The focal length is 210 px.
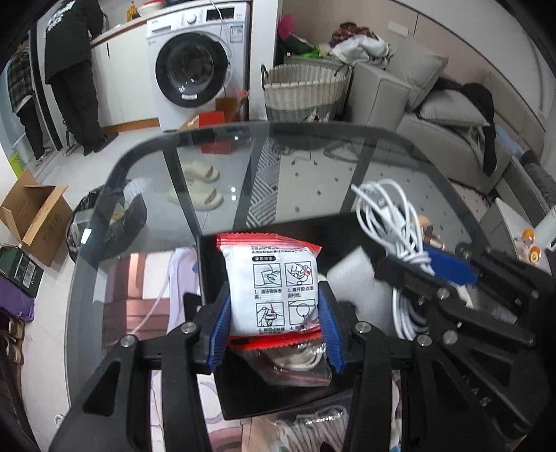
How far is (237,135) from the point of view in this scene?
15.57 inches

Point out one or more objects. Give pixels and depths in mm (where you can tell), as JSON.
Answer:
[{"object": "glass table", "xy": [295, 173]}, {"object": "black box", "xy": [215, 271], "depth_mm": 136}, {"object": "beige coil", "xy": [295, 362]}, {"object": "grey sofa", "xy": [448, 121]}]

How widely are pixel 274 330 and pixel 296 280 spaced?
0.092ft

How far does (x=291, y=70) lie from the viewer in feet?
3.15

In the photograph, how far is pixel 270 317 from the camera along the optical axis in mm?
100

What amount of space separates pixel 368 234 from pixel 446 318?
0.265 ft

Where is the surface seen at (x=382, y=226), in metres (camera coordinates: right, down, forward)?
(0.072, -0.003, 0.133)

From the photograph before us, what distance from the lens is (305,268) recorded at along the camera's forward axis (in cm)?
11.1

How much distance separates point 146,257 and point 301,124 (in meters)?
0.38

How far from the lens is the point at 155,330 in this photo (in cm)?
15.9

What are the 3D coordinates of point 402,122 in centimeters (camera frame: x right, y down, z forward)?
(66.2, -57.2, 87.2)

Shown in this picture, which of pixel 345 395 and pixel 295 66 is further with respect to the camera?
pixel 295 66

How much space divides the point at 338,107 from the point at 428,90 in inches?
23.36

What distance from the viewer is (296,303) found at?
0.10 metres

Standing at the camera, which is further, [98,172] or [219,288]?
[98,172]

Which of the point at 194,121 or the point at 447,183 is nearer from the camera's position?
the point at 447,183

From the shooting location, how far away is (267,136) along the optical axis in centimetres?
40.3

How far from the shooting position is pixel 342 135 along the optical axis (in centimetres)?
42.7
